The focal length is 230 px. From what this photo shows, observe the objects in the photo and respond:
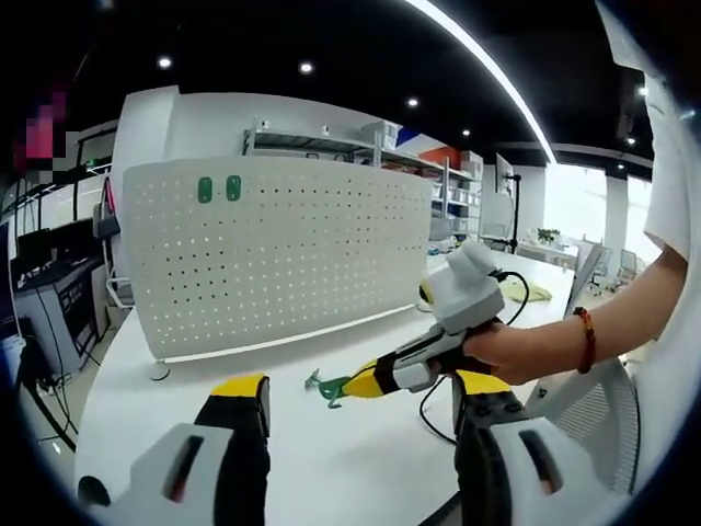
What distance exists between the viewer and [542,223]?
4.03m

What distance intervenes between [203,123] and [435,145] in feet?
13.43

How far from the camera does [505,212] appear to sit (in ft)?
14.41

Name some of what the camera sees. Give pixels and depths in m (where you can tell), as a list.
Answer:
- mesh office chair [598, 410]
- table stand metal shelves [328, 143]: 2.446 m
- white tabletop [362, 460]: 0.208 m
- dark ceiling [328, 45]

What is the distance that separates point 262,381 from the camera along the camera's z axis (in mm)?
94

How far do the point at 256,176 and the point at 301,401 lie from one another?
1.237ft

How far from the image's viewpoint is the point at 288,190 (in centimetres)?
39.6

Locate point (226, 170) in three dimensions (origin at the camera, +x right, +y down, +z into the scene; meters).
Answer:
(-0.220, -0.164, 0.321)

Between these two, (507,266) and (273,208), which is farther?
(507,266)

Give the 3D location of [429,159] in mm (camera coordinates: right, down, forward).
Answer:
(1427, -2108, 4000)

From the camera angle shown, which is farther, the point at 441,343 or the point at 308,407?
the point at 308,407

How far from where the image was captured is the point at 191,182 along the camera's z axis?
0.29 metres

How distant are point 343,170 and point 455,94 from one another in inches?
143.86

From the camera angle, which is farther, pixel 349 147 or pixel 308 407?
pixel 349 147

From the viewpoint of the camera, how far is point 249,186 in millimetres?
352

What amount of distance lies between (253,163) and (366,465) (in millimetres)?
479

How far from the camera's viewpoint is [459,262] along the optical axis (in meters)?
0.18

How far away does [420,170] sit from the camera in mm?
3784
